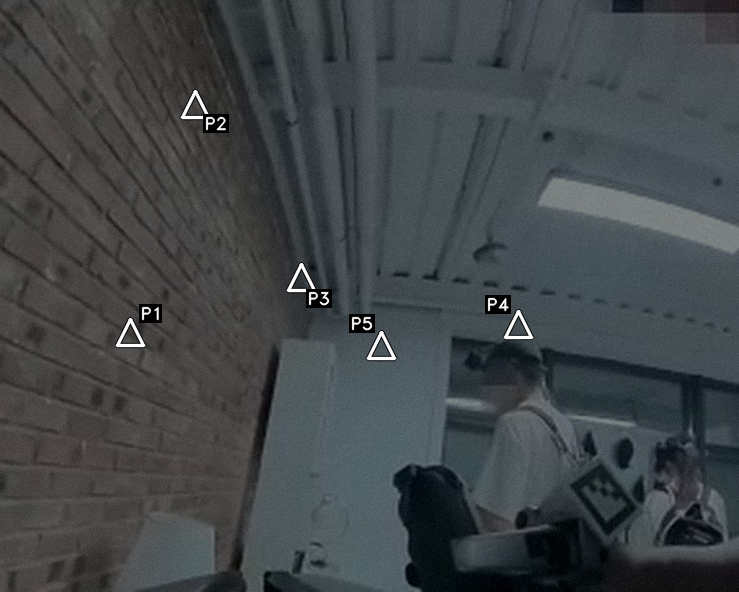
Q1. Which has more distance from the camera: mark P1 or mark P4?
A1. Mark P4

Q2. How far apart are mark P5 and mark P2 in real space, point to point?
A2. 2.5 m

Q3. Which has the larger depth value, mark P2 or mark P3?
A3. Mark P3

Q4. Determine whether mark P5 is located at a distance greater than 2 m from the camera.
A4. Yes

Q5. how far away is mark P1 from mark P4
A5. 3.3 m

